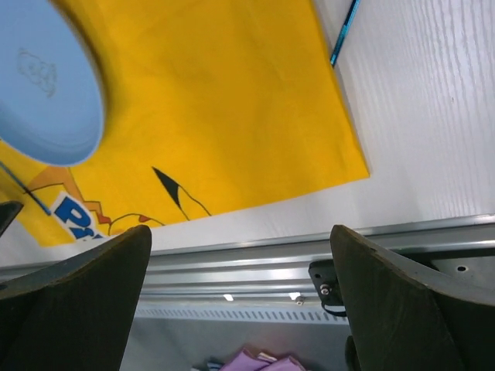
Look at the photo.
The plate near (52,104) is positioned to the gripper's left.
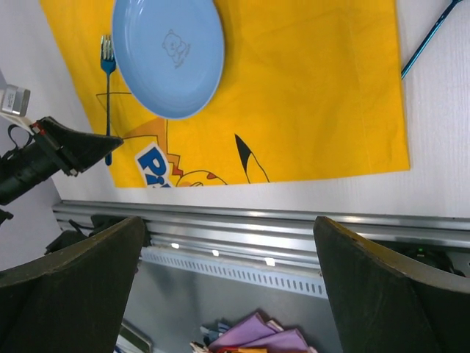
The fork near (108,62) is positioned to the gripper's left.
